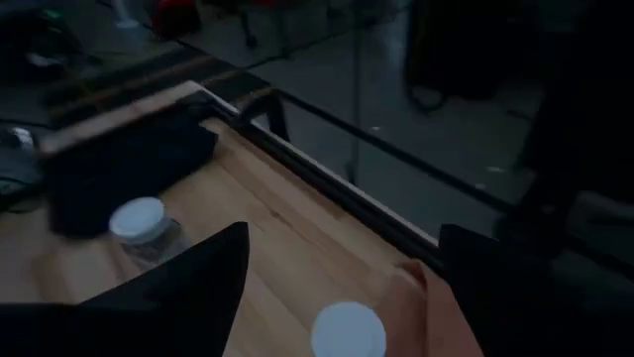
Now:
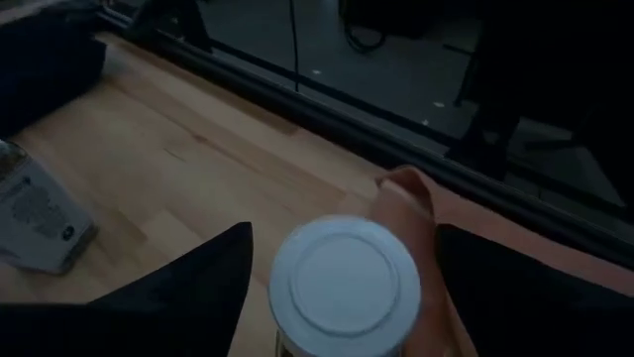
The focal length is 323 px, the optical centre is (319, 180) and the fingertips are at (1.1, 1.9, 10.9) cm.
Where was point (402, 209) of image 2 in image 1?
[405, 291]
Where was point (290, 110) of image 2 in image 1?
[340, 200]
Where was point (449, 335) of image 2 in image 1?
out of view
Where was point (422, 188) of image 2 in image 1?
[423, 278]
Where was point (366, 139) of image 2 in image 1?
[393, 230]
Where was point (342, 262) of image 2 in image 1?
[348, 327]
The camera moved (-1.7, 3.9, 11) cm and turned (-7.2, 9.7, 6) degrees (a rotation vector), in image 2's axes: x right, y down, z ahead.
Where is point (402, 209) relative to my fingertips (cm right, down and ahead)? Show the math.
Same point in image 1: (405, 291)
Lens distortion: small
Without the rotation = (405, 291) rotated by (7.2, -9.7, -6) degrees = (355, 238)
Shift in x = 355 − 402 = -47 px
Pixels from centre = 355 − 319 = 36 px
Depth = (focal length × move right − pixels from centre × move ahead) ÷ shift = (323 × (-1.7) − 36 × 11) ÷ (-47) = (-549.1 − 396) ÷ (-47) = -945.1 ÷ (-47) = 20.1 cm
Right of the camera = (x − centre x) × depth ÷ focal length = (402 − 319) × 20.1 ÷ 323 = 5.2 cm
Down from the camera = (y − centre y) × depth ÷ focal length = (209 − 180) × 20.1 ÷ 323 = 1.8 cm
Offset = (right, down, depth) − fingertips = (5.2, 1.8, 20.1) − (1.1, 1.9, 10.9) = (4.1, -0.1, 9.2) cm
Between the fingers? no
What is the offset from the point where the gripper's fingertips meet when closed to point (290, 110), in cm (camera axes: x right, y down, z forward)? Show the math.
Same point in image 1: (340, 200)
Lens distortion: small
Without the rotation = (340, 200) rotated by (7.2, -9.7, -6) degrees = (285, 160)
Shift in y = 160 − 110 = 50 px
Pixels from centre = 160 − 180 = -20 px
Depth = (focal length × move down − pixels from centre × move ahead) ÷ shift = (323 × 3.9 − (-20) × 11) ÷ 50 = (1259.7 − (-220)) ÷ 50 = 1479.7 ÷ 50 = 29.6 cm
Right of the camera = (x − centre x) × depth ÷ focal length = (290 − 319) × 29.6 ÷ 323 = -2.7 cm
Down from the camera = (y − centre y) × depth ÷ focal length = (110 − 180) × 29.6 ÷ 323 = -6.4 cm
Offset = (right, down, depth) − fingertips = (-2.7, -6.4, 29.6) − (1.1, 1.9, 10.9) = (-3.8, -8.3, 18.7) cm
Between the fingers? no
